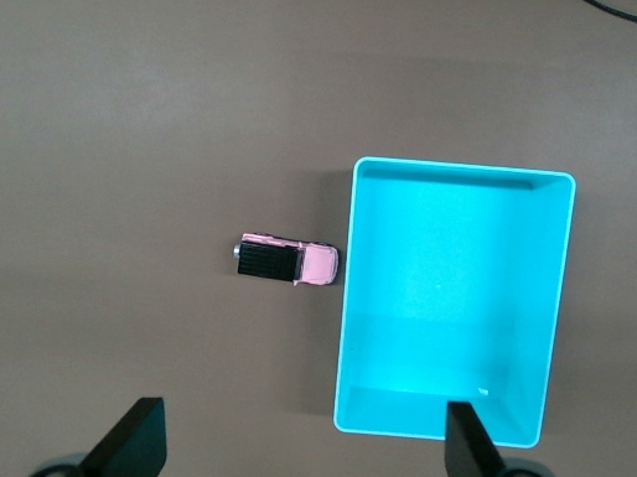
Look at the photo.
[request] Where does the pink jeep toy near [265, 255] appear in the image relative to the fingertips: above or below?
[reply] Above.
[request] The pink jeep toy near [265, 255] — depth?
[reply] 59.6 cm.
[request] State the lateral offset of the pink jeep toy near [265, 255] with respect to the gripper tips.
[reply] Left by 7.8 cm.
